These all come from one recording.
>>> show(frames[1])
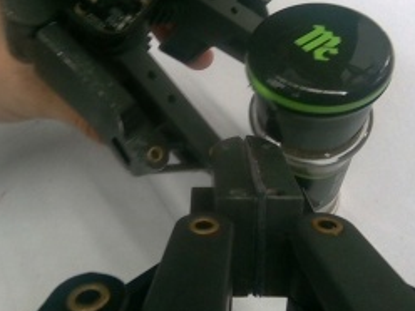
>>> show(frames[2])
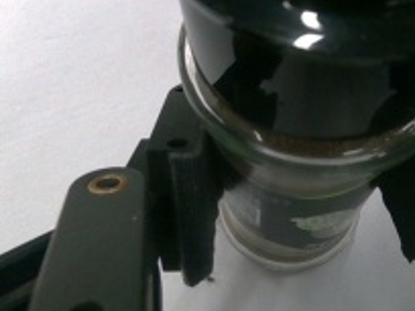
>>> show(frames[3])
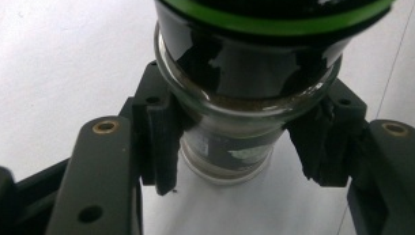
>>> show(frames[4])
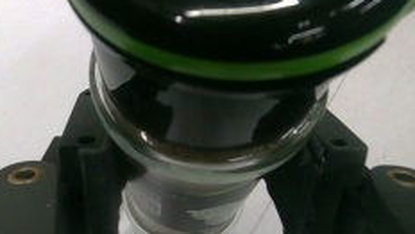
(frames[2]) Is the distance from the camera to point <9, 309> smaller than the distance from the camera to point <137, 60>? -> Yes.
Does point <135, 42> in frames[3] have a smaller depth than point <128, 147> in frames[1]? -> No.
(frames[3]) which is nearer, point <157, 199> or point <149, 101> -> Point <149, 101>.
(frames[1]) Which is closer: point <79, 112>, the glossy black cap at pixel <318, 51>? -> The glossy black cap at pixel <318, 51>.
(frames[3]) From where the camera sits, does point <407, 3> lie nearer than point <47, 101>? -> No.
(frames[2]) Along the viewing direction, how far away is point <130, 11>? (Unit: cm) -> ~17.3 centimeters.
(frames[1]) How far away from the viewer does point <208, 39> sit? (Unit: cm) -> ~14.9 centimeters.
